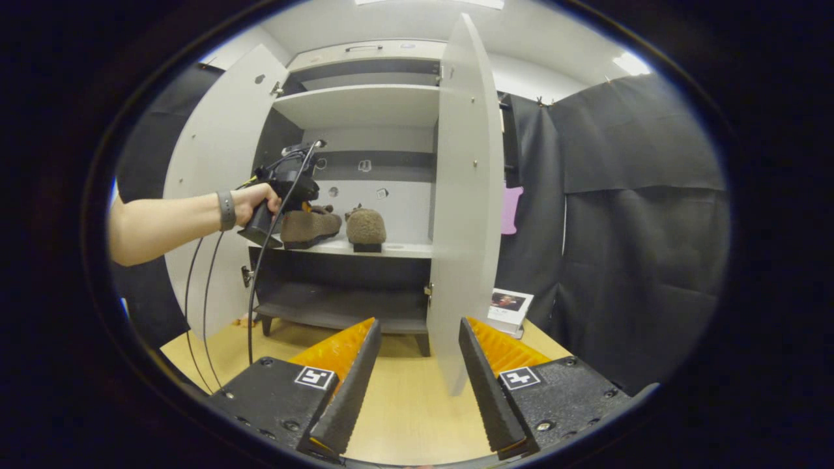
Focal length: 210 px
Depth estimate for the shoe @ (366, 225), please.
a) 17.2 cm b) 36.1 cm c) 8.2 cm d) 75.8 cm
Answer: b
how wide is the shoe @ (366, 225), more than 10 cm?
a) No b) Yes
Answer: a
